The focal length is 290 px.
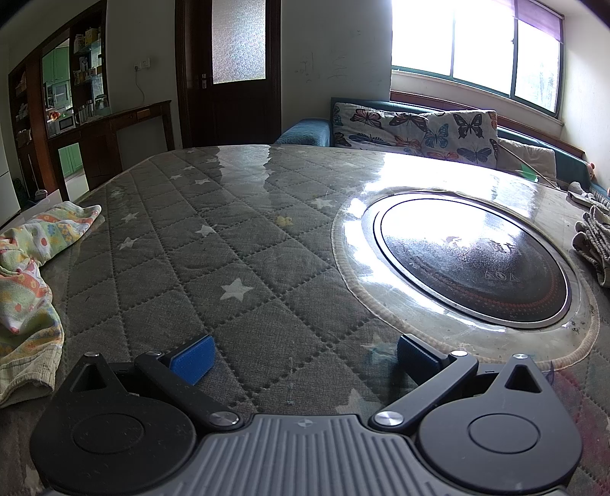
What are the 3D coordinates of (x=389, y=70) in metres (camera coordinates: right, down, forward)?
(0.591, -1.420, 1.591)

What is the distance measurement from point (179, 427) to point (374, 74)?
85.63 inches

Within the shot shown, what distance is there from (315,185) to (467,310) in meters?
0.259

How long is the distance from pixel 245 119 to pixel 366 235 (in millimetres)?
2302

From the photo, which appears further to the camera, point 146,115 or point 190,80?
point 190,80

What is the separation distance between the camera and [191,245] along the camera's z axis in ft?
0.840

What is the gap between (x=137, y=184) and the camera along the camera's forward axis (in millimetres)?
407

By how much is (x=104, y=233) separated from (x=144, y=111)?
6.627 ft

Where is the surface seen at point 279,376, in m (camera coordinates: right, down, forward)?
(-0.015, 0.060, 0.151)

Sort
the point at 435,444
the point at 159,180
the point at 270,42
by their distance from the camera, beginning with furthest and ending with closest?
the point at 270,42, the point at 159,180, the point at 435,444

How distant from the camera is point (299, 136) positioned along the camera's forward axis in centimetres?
123.2

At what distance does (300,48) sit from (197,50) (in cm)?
99.4

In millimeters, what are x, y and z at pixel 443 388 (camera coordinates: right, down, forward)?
(41, 36, 73)

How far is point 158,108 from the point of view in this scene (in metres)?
1.810

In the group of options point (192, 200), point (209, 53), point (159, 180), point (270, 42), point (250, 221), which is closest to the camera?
point (250, 221)

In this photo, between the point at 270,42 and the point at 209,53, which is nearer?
the point at 270,42

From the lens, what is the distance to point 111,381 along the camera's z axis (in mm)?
67

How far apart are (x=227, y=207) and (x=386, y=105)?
5.832ft

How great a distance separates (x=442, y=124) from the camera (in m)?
1.520

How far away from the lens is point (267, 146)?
0.562 m

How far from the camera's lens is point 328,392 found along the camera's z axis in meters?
0.144

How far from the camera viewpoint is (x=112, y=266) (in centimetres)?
22.8

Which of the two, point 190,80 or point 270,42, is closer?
point 270,42
